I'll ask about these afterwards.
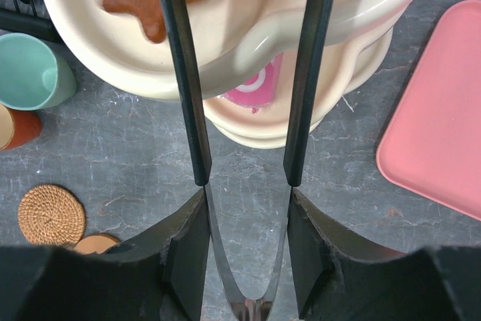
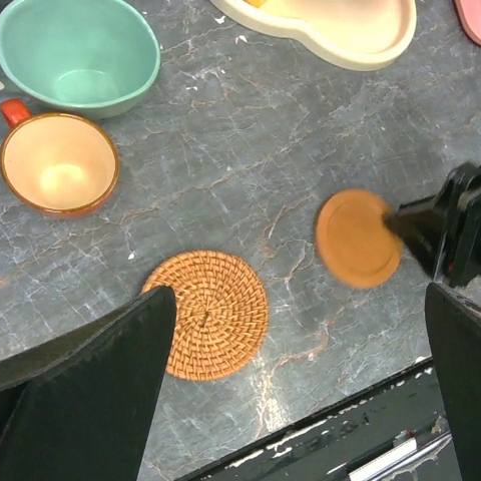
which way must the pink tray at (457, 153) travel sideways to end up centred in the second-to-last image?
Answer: left
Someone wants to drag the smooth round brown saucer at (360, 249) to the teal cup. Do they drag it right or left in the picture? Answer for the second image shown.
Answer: left
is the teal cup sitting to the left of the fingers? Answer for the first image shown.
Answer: yes
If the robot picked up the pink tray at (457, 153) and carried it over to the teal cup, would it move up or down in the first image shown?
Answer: up
